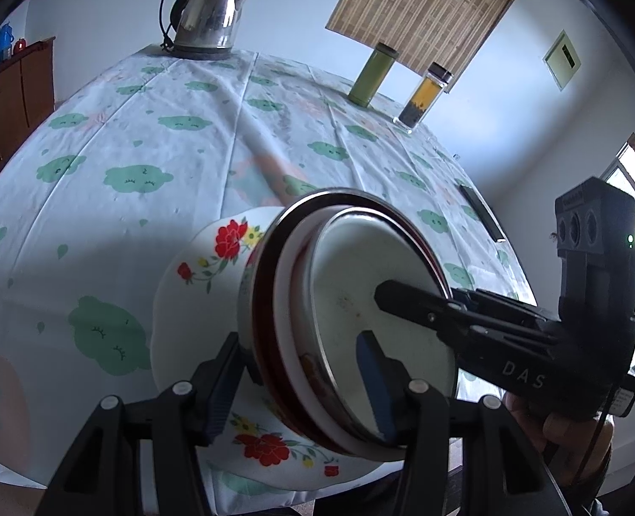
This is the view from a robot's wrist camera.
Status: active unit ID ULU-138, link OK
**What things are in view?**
Stacked bowls, a floral plate, a cloud-print tablecloth, a metal kettle, a green container, a clear jar, a dark flat object and black grippers.

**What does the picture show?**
A gripper is at a stack of bowls on a floral plate, on a table with a cloud-print cloth, while a second gripper marked DAS reaches in from the right.

**What's the depth to the spot at pixel 139,339?**
0.130m

**How much distance separates the camera from the green flask at pixel 372,74?**
0.512m

**Where along the depth axis is the spot at pixel 509,370, counting from the camera?**
0.073m

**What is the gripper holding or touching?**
Apparently the stacked bowls

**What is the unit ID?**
ULU-138

**The point at pixel 206,278 is how far from the camera?**
0.138m

